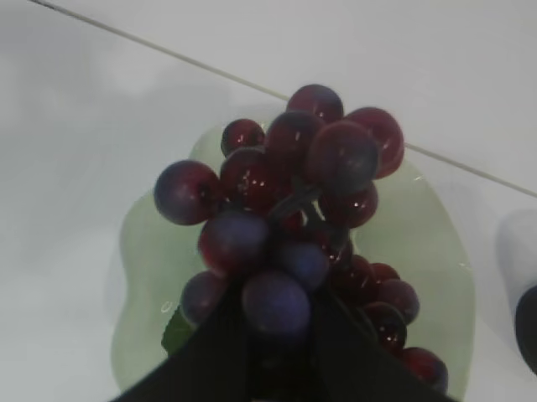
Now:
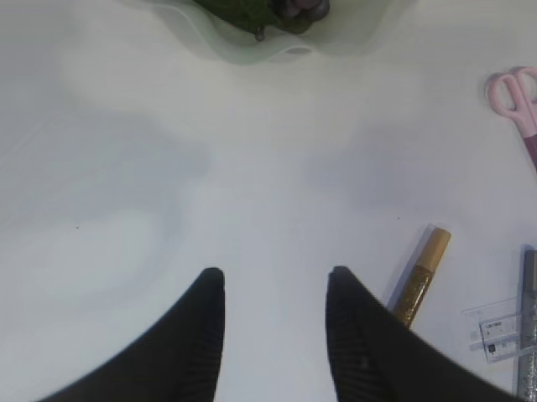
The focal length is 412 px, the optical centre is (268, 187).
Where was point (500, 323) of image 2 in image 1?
out of view
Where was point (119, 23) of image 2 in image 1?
[103, 351]
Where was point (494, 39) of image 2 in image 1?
out of view
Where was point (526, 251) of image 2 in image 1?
out of view
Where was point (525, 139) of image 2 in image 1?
out of view
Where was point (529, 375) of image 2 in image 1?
out of view
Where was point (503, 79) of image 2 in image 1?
out of view
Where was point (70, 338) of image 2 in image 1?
out of view
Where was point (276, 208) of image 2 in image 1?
out of view
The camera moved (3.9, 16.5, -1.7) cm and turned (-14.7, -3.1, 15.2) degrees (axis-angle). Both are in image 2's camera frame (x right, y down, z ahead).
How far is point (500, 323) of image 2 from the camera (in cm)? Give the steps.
Match in image 1: out of view, so can't triangulate
Estimated depth: about 30.9 cm
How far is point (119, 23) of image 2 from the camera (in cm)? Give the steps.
Match in image 1: (103, 351)
Lens distortion: small
With the camera's turn undone = (103, 351) rotated by (14.7, 3.1, -15.2) degrees = (170, 268)
Shift in y = 268 - 23 = 245 px
Pixels from centre = 268 - 187 = 81 px
Depth = (focal length * move down - pixels from centre * move ahead) / shift = (412 * 16.5 - 81 * (-1.7)) / 245 = (6798 - (-137.7)) / 245 = 6935.7 / 245 = 28.3 cm
